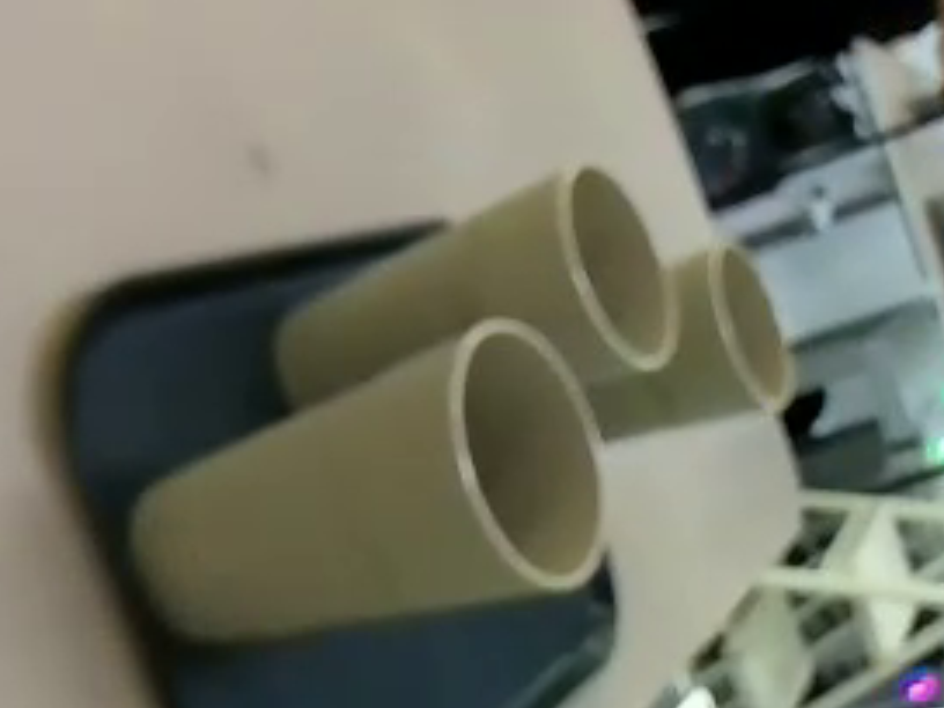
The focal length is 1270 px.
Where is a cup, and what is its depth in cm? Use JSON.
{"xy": [435, 487], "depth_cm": 36.7}
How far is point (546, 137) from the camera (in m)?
0.851
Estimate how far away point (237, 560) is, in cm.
41.8
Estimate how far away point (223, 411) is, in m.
0.516
